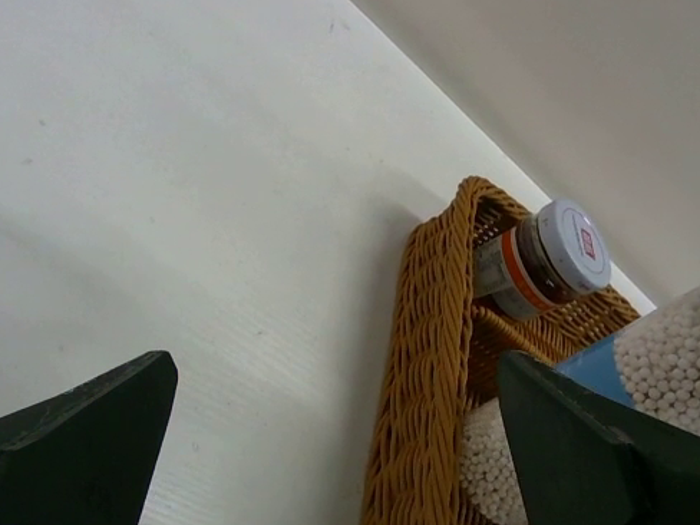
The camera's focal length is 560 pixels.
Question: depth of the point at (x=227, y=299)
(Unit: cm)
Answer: 28.0 cm

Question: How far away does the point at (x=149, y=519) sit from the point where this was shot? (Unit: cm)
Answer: 20.7 cm

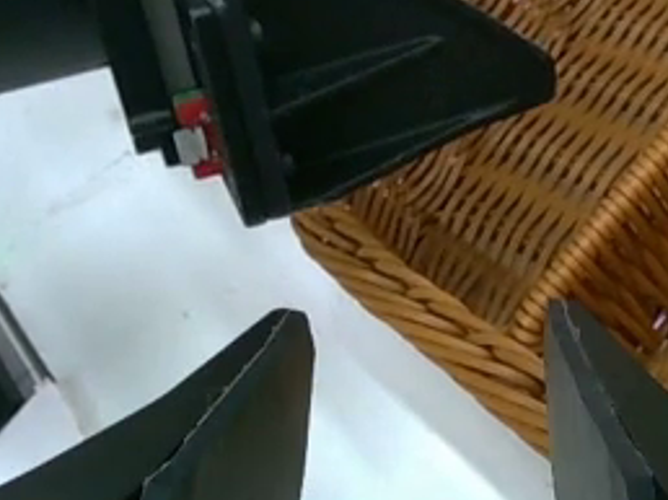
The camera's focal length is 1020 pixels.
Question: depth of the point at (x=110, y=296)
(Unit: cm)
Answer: 42.2 cm

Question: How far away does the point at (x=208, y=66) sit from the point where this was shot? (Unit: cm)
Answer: 19.8 cm

